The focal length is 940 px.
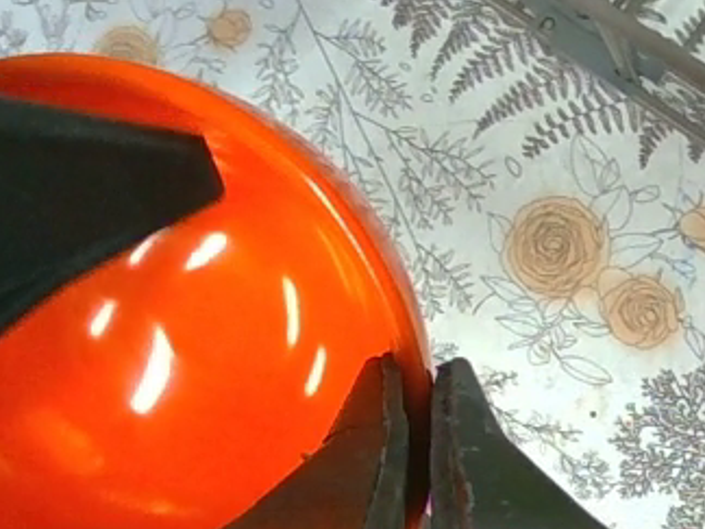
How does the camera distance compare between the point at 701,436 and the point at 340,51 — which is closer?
the point at 701,436

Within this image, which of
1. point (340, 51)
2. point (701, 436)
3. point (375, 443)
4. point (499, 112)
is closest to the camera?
point (375, 443)

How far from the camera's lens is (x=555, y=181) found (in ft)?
1.187

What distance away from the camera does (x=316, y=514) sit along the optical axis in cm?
8.5

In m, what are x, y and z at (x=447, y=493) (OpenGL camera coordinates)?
(0.009, -0.022, -0.090)

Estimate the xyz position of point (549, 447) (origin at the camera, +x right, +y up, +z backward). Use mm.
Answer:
(76, -70, -357)

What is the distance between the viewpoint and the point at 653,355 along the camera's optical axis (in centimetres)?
34.5

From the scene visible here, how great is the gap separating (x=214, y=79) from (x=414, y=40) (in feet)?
0.306

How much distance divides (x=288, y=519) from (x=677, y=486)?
0.290 meters

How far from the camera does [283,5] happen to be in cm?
41.0

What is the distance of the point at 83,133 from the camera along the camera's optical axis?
12.5cm

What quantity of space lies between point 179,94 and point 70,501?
0.085 m

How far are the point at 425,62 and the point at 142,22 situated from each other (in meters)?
0.138

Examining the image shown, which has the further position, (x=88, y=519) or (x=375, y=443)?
(x=88, y=519)

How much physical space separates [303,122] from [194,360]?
240 mm

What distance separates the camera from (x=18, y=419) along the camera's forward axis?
7.06 inches

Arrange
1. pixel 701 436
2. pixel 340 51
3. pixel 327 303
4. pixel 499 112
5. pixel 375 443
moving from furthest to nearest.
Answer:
pixel 340 51, pixel 499 112, pixel 701 436, pixel 327 303, pixel 375 443

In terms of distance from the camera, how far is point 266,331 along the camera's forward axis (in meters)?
0.170

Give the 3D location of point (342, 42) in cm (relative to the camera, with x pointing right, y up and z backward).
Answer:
(-0.3, 9.4, -39.9)

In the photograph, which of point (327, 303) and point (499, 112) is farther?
point (499, 112)

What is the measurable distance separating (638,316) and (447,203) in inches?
3.45

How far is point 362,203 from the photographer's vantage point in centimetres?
13.7

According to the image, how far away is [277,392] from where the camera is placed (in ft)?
0.564
